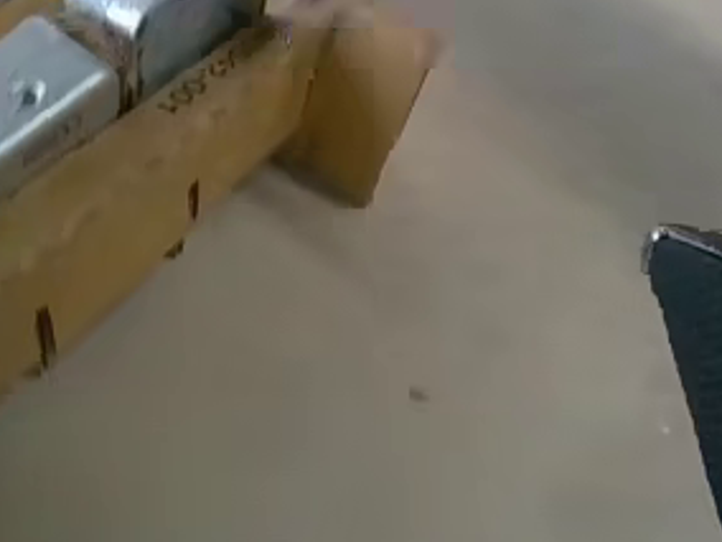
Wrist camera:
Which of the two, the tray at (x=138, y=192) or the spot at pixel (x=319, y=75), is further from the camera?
the spot at pixel (x=319, y=75)
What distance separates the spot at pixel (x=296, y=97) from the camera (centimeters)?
about 23.4 centimeters
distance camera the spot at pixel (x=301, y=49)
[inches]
about 8.8 inches
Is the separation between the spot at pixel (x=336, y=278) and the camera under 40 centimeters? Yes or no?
yes
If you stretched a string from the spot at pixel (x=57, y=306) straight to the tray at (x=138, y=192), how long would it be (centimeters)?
about 2.7 centimeters
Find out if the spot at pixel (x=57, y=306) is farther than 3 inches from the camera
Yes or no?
yes
